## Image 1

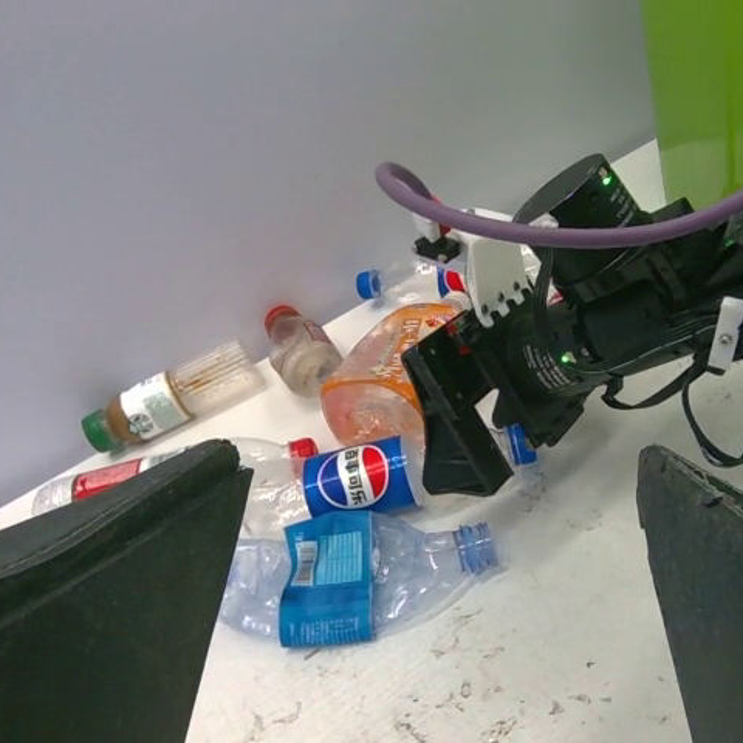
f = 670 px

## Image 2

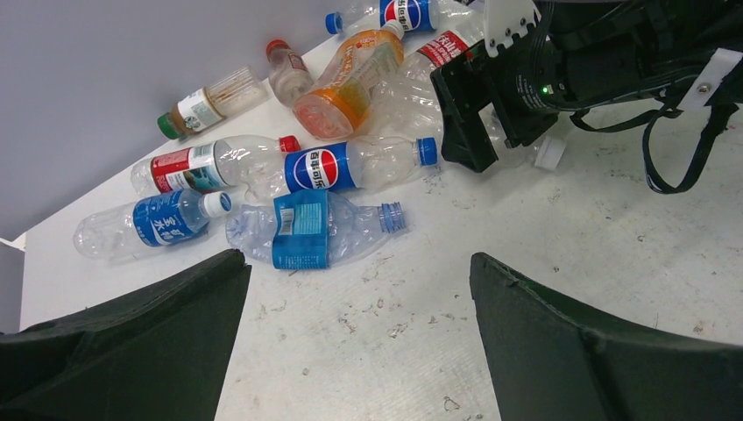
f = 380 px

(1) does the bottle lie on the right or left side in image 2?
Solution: left
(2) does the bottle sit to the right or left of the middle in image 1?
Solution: left
